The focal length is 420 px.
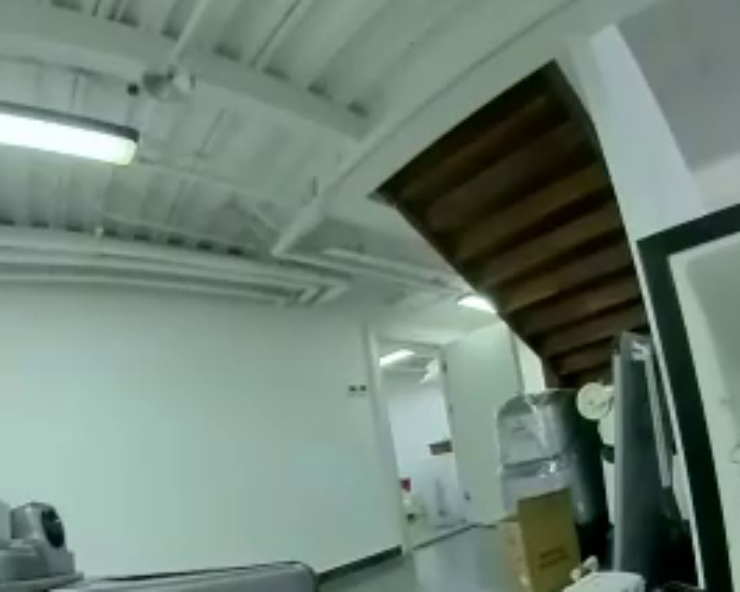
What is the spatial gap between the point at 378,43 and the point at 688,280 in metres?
2.798

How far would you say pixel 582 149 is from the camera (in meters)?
2.788

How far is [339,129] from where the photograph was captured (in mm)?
3024

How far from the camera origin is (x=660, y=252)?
401 millimetres

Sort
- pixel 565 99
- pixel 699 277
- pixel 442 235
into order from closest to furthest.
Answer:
pixel 699 277, pixel 565 99, pixel 442 235

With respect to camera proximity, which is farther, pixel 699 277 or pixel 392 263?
pixel 392 263

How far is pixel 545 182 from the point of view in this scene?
3164 millimetres

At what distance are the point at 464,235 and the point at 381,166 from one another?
3.381ft

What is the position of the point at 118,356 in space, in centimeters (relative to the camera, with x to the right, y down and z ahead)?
(-230.5, 43.8, 385.1)

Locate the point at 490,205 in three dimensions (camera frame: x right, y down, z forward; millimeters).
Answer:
(951, -777, 3472)

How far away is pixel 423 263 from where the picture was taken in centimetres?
474.3

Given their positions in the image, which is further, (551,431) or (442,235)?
(442,235)

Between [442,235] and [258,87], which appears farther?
[442,235]

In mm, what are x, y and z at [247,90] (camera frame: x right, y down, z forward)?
(-786, -1259, 2700)

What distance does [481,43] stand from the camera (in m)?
2.374

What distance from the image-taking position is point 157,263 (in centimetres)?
387.3

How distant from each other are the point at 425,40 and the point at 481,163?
3.294 feet

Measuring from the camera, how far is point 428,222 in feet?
12.436

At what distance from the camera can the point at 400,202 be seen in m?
3.659

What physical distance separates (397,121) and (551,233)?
1512 millimetres

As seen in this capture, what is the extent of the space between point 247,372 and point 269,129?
2.290 meters

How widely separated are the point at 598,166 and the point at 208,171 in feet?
9.641

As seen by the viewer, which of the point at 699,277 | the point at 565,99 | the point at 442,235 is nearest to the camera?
the point at 699,277
